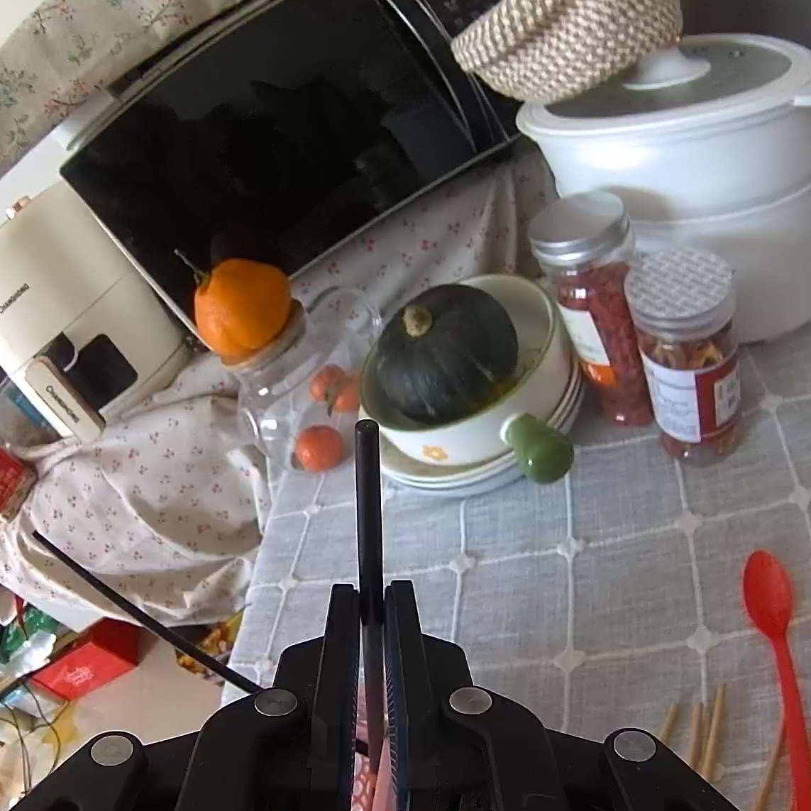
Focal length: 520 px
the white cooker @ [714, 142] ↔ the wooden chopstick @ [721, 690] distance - 280 millimetres
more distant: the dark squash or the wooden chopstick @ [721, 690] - The dark squash
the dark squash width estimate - 99 millimetres
